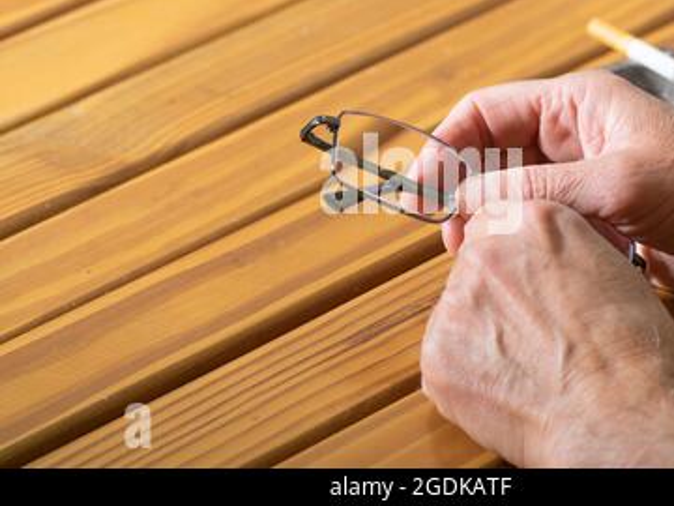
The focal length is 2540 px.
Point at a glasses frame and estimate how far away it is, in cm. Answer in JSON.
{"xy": [373, 167], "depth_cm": 95.5}
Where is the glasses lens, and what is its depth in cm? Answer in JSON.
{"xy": [397, 165], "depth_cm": 103.1}
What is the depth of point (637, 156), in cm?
92.0
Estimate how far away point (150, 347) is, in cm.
94.9
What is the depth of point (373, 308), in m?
0.960
